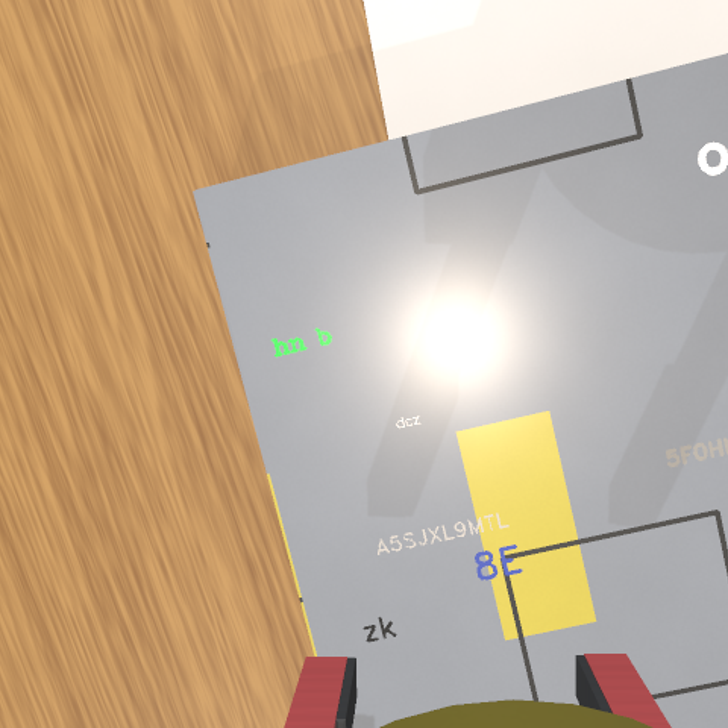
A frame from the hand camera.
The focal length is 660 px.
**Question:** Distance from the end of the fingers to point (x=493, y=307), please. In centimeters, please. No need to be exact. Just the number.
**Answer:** 8

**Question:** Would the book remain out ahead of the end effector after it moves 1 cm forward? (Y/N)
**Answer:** Y

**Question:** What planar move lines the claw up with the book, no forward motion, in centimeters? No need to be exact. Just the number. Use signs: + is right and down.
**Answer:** 3, -6

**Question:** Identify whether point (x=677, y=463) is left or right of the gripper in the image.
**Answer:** right

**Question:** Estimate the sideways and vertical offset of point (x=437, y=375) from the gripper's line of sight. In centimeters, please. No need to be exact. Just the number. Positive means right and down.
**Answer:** -1, -6

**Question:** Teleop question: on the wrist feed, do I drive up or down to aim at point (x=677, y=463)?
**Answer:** up

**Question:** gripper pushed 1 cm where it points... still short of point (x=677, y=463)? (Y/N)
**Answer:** Y

